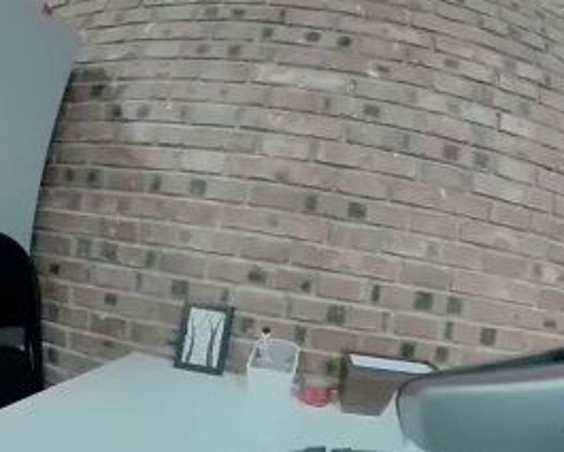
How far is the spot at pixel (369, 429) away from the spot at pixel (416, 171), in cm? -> Best guess: 55.4cm.
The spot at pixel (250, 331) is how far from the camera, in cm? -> About 69.1cm from the camera.
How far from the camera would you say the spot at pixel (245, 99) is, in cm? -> The camera is 76.5cm from the spot at pixel (245, 99).
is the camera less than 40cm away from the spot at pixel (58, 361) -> No
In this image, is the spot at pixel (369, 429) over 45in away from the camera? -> No
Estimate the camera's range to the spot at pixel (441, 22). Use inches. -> Depth: 29.4in.
